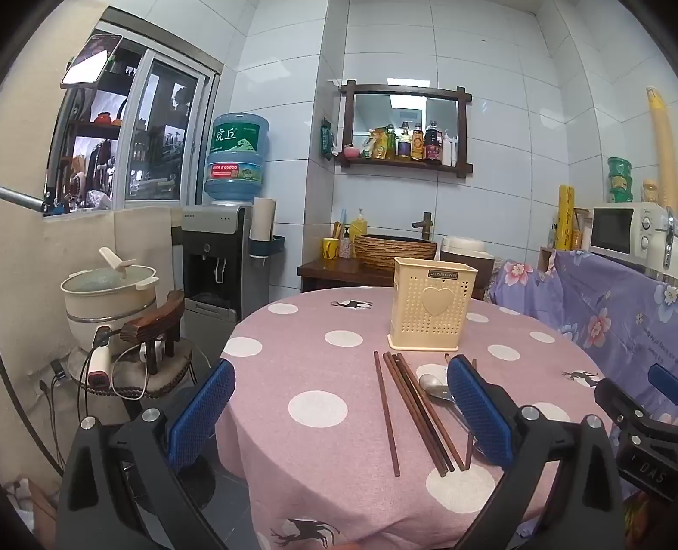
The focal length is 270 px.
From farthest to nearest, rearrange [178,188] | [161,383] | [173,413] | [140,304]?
[178,188]
[140,304]
[161,383]
[173,413]

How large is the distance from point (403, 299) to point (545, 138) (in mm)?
1613

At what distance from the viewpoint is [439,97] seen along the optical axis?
1220 mm

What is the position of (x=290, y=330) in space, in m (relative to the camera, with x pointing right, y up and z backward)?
(-0.095, -0.109, -0.504)

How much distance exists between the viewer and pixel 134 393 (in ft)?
1.308

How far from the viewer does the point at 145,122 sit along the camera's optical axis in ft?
2.652

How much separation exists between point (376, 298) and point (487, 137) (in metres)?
1.247

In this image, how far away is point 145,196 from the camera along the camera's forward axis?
88.4 centimetres

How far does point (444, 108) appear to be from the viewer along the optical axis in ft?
4.089

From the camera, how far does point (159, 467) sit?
0.139 ft

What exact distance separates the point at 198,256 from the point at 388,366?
38.31 inches

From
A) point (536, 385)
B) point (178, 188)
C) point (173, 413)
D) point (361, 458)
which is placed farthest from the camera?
point (178, 188)

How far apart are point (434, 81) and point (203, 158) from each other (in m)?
1.385

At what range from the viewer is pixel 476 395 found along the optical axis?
78mm

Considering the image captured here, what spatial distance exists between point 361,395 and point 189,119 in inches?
52.15

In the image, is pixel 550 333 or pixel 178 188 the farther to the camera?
pixel 178 188

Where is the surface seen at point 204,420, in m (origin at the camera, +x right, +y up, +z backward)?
(-0.049, -0.052, -0.075)

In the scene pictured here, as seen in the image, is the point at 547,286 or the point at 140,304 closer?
the point at 140,304

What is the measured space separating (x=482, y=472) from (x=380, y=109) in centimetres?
167.3

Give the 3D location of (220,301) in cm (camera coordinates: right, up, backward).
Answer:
(-50.9, -11.1, -104.7)

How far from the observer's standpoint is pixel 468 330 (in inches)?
21.63

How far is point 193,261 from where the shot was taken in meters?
1.033
